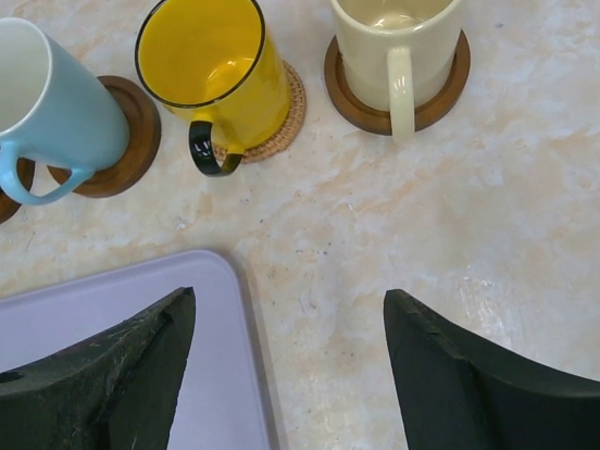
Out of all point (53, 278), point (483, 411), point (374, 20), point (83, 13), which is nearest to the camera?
point (483, 411)

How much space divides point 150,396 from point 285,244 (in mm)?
224

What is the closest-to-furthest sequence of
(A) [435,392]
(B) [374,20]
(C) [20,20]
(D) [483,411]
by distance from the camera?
(D) [483,411] < (A) [435,392] < (C) [20,20] < (B) [374,20]

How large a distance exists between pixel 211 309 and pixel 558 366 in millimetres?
243

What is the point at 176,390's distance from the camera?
0.128 meters

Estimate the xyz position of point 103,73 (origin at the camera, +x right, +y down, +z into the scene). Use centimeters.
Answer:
(-18.0, -13.9, 39.4)

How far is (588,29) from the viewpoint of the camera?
0.313 meters

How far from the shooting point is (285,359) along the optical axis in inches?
12.10

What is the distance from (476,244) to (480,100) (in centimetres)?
10.8

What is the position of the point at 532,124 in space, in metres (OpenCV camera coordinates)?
(0.167, -0.072, 0.307)

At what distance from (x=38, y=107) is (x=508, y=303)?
32.6 centimetres

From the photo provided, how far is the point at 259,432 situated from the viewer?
0.979ft

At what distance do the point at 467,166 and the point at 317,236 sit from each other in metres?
0.120

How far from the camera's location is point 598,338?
10.62 inches

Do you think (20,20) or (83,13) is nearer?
(20,20)

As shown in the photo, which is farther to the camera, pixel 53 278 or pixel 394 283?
pixel 53 278

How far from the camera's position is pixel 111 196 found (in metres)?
0.365

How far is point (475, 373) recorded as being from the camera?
77 millimetres

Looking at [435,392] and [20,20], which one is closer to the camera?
[435,392]

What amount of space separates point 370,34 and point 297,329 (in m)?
0.200

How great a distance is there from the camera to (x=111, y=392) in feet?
0.269

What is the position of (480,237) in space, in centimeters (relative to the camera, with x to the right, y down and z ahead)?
(12.7, 0.9, 29.8)

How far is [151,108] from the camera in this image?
0.362 metres
